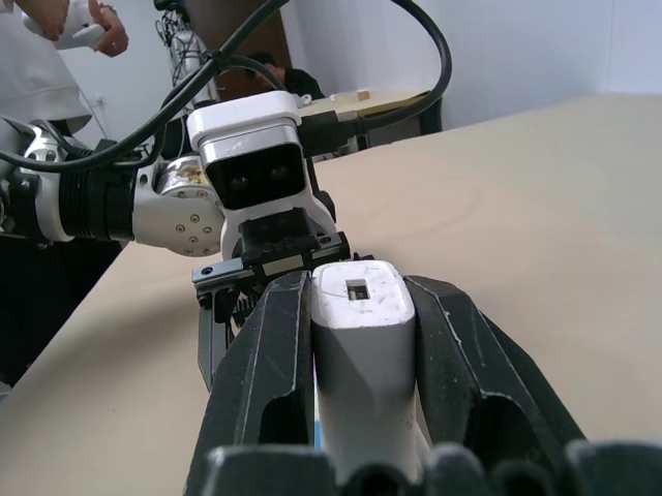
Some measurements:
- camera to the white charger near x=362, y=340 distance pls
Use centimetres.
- About 7.9 centimetres
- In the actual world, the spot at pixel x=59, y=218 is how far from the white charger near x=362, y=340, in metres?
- About 0.253 metres
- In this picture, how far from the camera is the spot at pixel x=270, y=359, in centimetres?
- About 6.3 centimetres
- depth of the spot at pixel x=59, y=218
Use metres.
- About 0.259 metres
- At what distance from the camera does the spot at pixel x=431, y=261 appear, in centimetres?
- About 29.5 centimetres
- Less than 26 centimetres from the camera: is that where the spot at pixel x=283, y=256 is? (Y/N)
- Y
